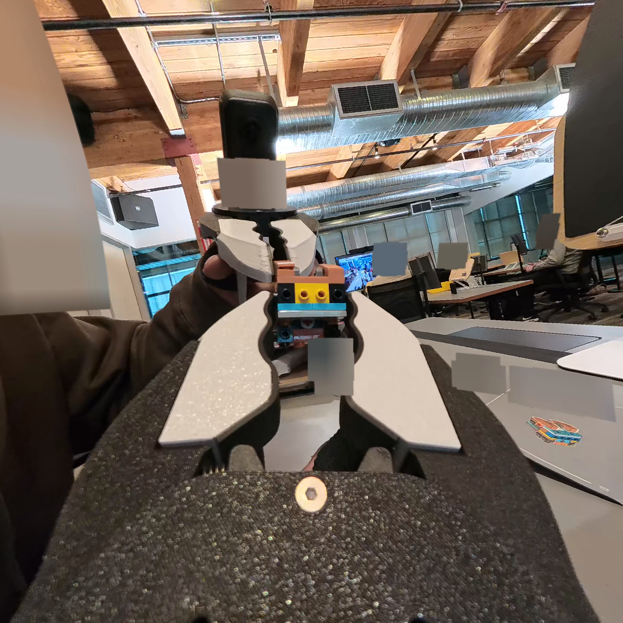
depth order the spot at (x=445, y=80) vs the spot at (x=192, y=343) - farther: The spot at (x=445, y=80).
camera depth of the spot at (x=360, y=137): 9.4 ft.
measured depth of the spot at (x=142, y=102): 9.1 ft.
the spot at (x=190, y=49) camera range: 7.8 ft.
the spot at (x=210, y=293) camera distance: 0.9 ft.
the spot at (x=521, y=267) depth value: 12.2 ft.
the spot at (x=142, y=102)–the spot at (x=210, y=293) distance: 12.2 ft.
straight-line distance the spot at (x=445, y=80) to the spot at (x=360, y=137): 5.9 ft.
